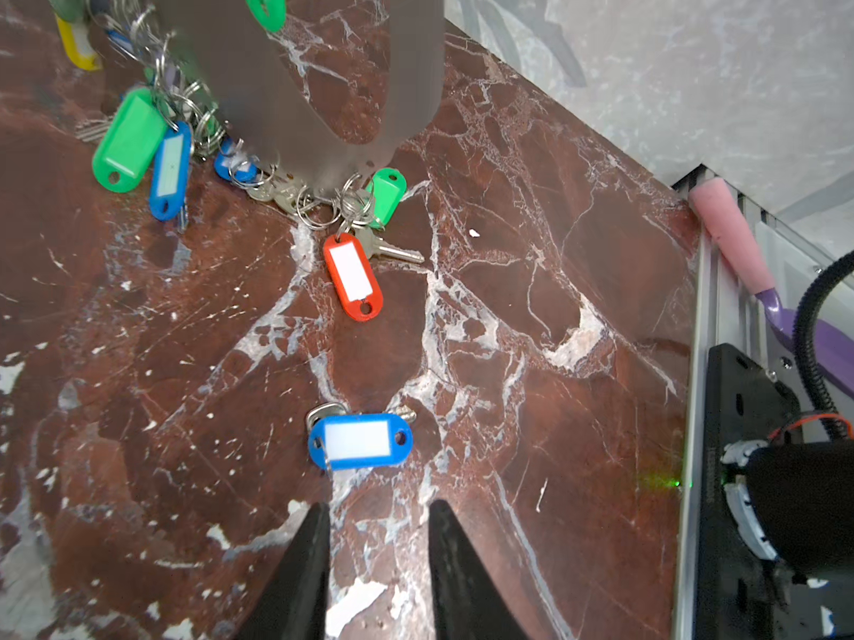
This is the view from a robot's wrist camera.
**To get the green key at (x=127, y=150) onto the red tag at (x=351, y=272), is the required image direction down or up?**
down

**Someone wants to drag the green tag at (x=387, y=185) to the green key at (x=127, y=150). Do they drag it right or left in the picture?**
left

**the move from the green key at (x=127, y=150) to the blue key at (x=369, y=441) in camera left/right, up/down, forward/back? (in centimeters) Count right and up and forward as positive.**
11.8, -12.9, -1.0

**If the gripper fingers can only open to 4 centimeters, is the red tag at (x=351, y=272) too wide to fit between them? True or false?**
False

